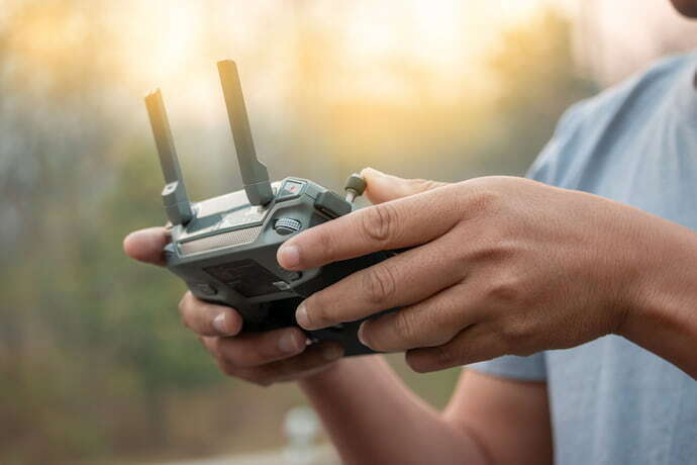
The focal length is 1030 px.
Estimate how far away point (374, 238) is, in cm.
48.5
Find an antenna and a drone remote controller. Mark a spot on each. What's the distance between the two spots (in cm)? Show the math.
Antenna: pixel (243, 136), depth ~ 51.4 cm
Drone remote controller: pixel (251, 230), depth ~ 50.8 cm
Offset across the image ~ 4.7 cm
Depth offset = 51.4 - 50.8 = 0.6 cm
Straight-line distance = sqrt(offset across the image**2 + depth offset**2) = sqrt(4.7**2 + 0.6**2) = 4.7 cm
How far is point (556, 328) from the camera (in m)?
0.492
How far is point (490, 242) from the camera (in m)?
0.479
